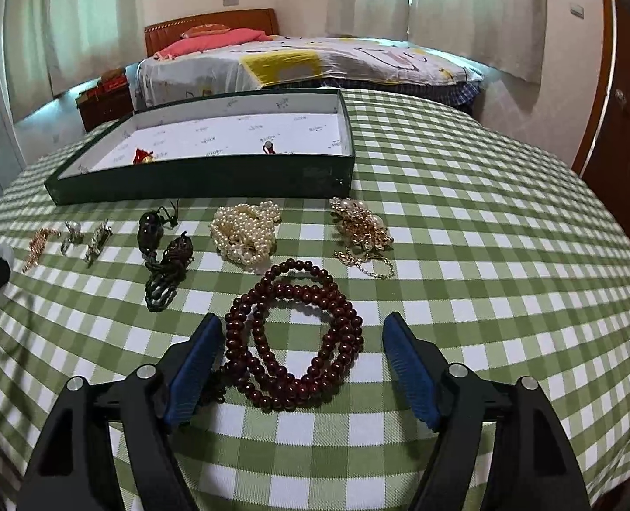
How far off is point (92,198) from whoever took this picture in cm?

~19.3 cm.

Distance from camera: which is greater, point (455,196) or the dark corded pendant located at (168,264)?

Point (455,196).

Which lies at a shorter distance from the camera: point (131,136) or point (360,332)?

Point (360,332).

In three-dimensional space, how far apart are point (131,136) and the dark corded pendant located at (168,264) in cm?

~32.7 cm.

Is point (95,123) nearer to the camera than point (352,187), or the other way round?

Point (352,187).

